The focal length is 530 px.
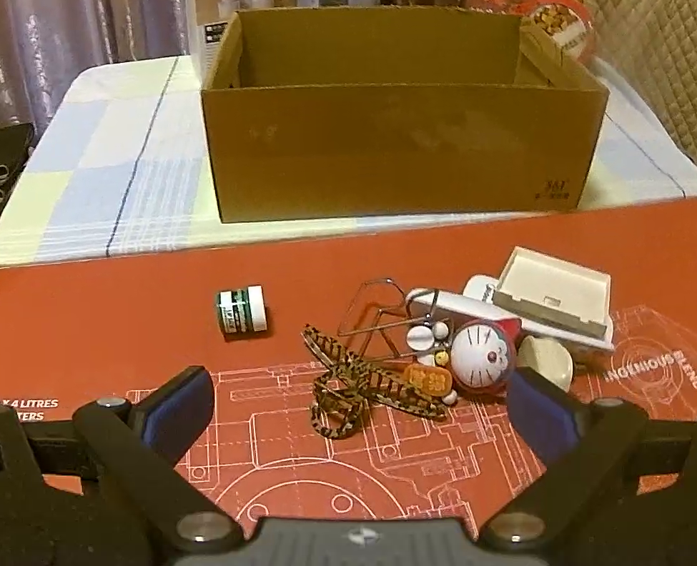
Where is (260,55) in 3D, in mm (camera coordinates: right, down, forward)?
(-100, -252, 552)

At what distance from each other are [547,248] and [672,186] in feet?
0.72

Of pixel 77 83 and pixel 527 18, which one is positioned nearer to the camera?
pixel 527 18

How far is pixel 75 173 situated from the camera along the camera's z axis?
515 mm

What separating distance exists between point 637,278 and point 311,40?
1.361 ft

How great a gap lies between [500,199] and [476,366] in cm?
20.7

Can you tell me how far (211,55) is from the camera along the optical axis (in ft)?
2.03

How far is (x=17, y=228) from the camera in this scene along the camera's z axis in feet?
1.47

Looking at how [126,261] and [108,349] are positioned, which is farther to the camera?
[126,261]

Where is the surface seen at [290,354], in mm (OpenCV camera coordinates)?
(-40, 49, 362)

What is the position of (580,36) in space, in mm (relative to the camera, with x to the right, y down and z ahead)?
(337, -353, 662)

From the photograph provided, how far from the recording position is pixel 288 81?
579 millimetres

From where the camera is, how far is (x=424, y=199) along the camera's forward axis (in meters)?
0.46

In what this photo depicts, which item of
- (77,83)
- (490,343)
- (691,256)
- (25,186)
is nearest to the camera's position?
(490,343)

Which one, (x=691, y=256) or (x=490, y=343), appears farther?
(x=691, y=256)

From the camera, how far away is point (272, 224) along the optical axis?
45.8 centimetres

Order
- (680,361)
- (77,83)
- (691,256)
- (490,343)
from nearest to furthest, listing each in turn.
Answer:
(490,343), (680,361), (691,256), (77,83)

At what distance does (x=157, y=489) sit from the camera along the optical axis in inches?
2.80

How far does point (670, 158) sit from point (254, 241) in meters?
0.51

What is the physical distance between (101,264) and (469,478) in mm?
334

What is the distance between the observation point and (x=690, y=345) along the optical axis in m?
0.36

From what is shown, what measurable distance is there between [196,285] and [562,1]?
0.63 metres

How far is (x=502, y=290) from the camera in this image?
15.12 inches
